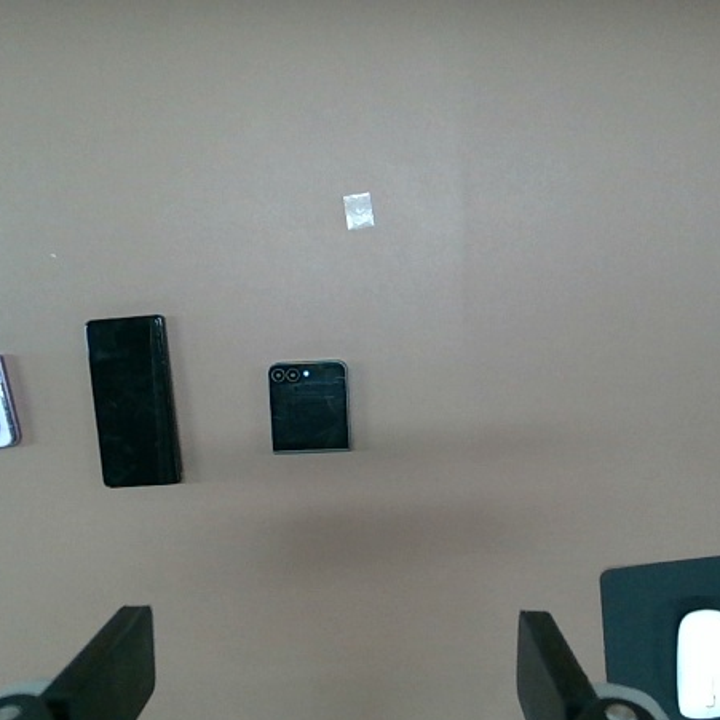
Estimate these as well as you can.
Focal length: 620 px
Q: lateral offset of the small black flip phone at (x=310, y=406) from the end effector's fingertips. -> The TCP must translate sideways to align with the small black flip phone at (x=310, y=406), by 5.2 centimeters left.
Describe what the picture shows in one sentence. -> A plain beige-grey surface holds a tall black phone-like device, a smaller squarish black phone with two camera lenses, a small shiny square patch, part of another device at the left edge, and a white object on a dark mat at the lower right, with two dark gripper fingers at the bottom.
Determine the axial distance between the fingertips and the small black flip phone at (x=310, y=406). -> Along the tool axis, the small black flip phone at (x=310, y=406) sits beyond the tool tip by 41.2 centimeters.
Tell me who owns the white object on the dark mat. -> Can't tell from the photo.
